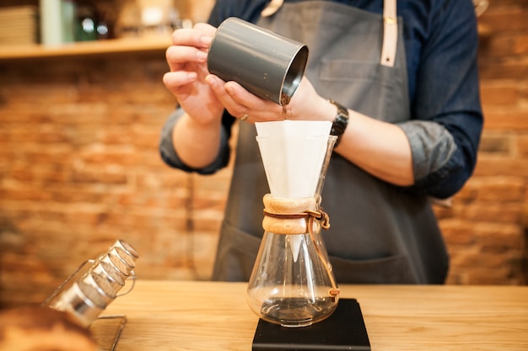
The offset in depth of the wristwatch near column 339, row 121 relative to the glass carafe near column 293, row 240 is 169 millimeters.
The camera sees the spot at pixel column 401, row 96 at a depth of 1158 millimeters.
The white paper filter near column 293, row 160 is at a depth of 820 millimeters.
